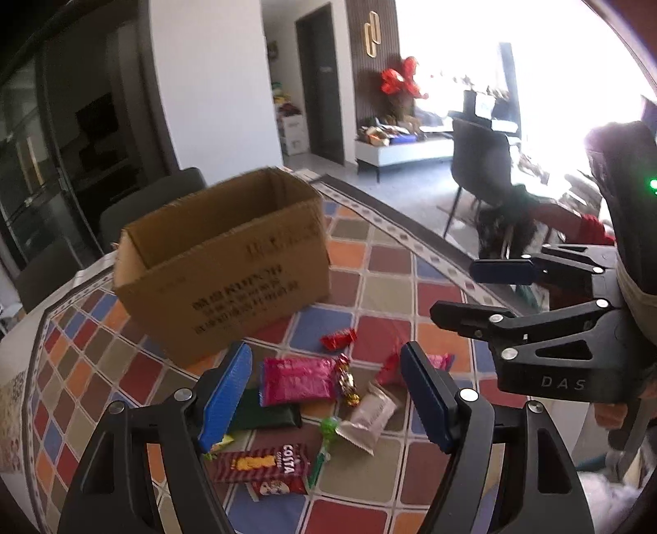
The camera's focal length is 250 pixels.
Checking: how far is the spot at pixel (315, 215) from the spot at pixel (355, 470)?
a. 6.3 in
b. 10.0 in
b

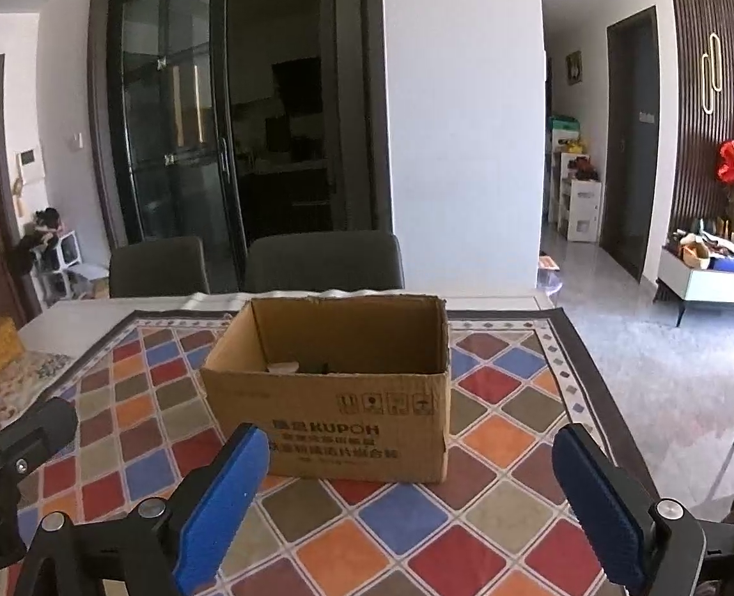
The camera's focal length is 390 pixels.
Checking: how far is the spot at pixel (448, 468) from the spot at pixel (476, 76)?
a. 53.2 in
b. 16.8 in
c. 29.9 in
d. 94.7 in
a

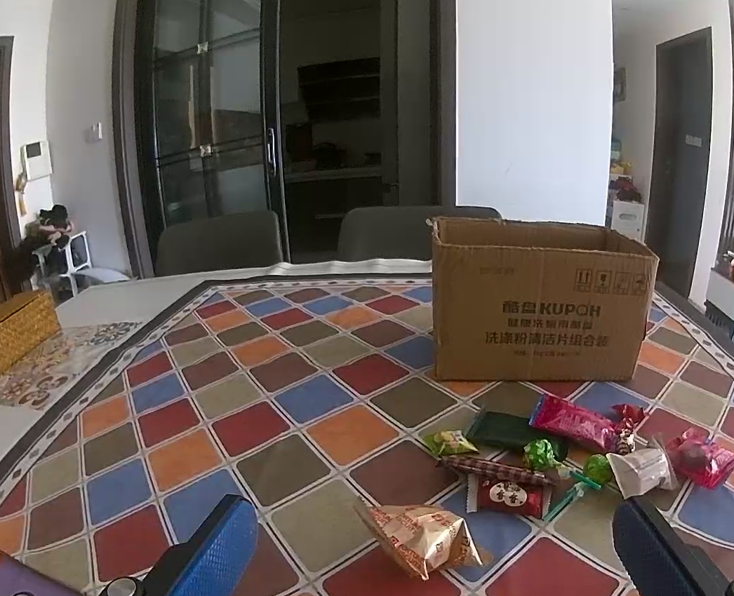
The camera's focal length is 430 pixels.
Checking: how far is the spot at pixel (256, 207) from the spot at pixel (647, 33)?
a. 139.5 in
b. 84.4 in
a

